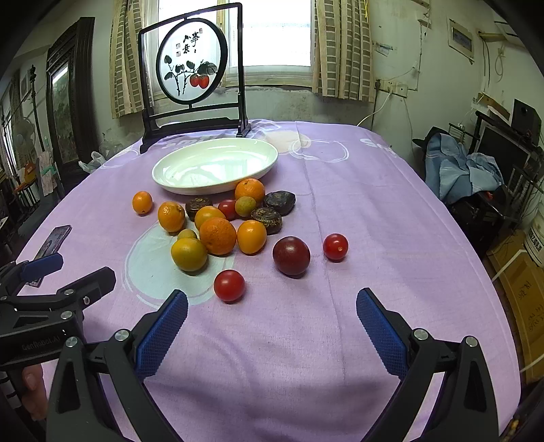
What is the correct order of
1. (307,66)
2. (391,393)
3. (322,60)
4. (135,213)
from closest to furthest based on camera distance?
1. (391,393)
2. (135,213)
3. (322,60)
4. (307,66)

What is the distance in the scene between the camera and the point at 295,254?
8.02 inches

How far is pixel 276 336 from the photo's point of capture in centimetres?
16.7

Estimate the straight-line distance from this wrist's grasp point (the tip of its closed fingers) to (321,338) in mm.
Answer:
78

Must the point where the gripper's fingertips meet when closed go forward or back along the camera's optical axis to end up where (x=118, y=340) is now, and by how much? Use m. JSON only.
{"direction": "back", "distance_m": 0.072}

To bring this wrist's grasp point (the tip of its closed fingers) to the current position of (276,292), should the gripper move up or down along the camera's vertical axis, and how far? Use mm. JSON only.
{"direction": "down", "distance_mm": 24}

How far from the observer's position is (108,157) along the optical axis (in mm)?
1164

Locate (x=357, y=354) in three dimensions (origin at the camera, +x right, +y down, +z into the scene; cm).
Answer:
(7.3, 10.6, 14.9)

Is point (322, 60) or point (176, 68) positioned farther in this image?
point (322, 60)

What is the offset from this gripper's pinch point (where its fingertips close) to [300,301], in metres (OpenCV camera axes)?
(0.026, 0.030, 0.065)

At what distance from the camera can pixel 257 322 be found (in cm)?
17.8

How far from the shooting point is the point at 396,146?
1113 millimetres

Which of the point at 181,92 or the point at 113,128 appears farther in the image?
the point at 113,128

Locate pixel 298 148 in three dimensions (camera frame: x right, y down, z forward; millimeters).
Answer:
(60, -201, 478)

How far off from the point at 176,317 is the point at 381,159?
525 millimetres

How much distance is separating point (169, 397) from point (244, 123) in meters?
0.653

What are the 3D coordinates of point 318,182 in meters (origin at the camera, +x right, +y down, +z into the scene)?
(0.082, -0.090, 0.366)

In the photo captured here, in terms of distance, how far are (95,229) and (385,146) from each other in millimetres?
773

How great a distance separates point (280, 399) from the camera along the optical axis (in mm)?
124

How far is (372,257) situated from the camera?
23.1 centimetres

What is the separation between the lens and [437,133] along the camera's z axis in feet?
2.505

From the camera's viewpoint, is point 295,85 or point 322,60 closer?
point 322,60

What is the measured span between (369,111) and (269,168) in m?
1.068

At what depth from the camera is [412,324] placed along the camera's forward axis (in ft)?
0.526

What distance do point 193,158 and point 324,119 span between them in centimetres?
95.5

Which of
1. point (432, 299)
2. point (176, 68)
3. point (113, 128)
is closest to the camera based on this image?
point (432, 299)

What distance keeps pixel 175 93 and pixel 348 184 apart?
60.9cm
